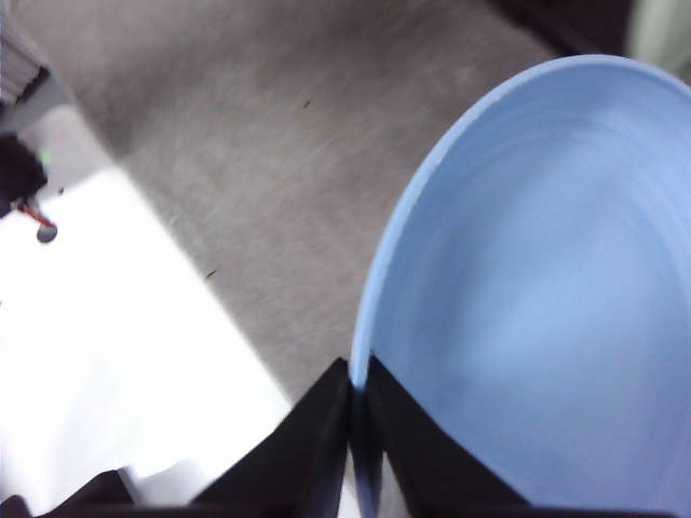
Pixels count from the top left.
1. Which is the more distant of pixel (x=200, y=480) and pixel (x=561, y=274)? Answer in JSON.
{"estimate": "pixel (x=200, y=480)"}
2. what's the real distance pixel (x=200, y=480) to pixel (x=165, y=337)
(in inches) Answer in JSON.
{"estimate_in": 4.1}
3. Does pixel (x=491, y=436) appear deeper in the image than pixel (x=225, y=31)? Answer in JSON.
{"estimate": false}
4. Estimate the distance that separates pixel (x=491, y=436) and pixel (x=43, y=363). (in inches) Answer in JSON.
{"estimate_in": 13.9}
